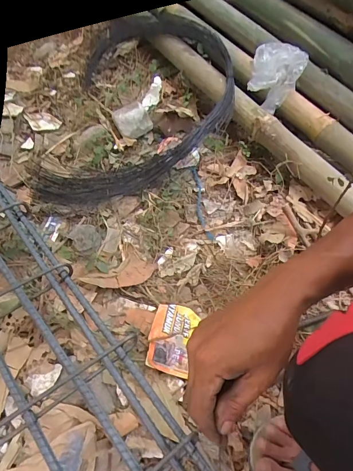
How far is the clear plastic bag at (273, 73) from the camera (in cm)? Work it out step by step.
Edges: (294, 45), (262, 108)
Actual span ≈ 16.2 cm
Span in the image = √((294 - 262)² + (108 - 45)²) = 71 px
Focal length ≈ 350 px
Distance = focal length × actual span / span in the image = 350 × 16.2 / 71 = 79.9 cm
